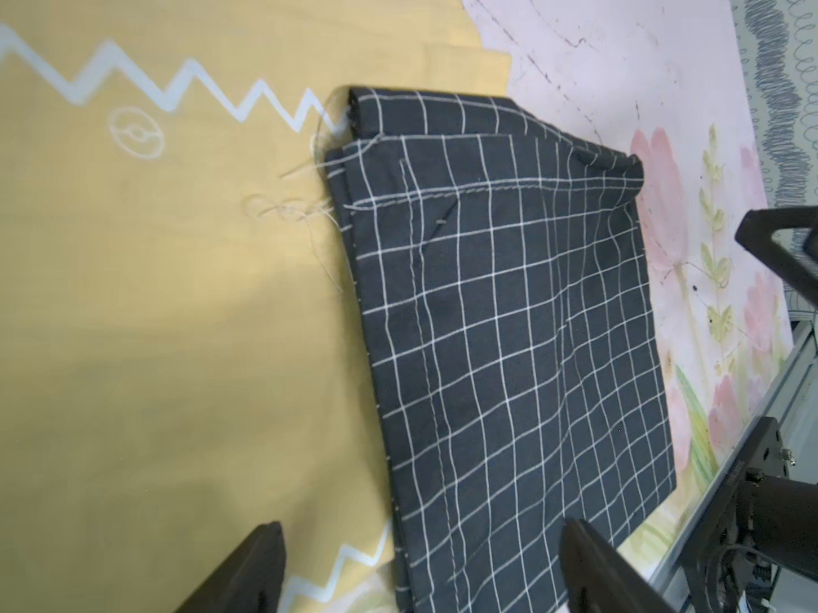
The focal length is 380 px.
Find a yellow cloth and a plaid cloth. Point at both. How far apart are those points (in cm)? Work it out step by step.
Yellow cloth: pixel (130, 392), depth: about 10.0 cm
Plaid cloth: pixel (487, 209), depth: about 15.8 cm
Difference in the image plane: about 12.1 cm
Depth difference = 15.8 - 10.0 = 5.8 cm
Total distance = sqrt(difference in the image plane^2 + depth difference^2) = sqrt(12.1^2 + 5.8^2) = 13.4 cm
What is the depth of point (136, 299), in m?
0.102
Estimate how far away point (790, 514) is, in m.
0.273
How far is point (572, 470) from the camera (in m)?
0.192
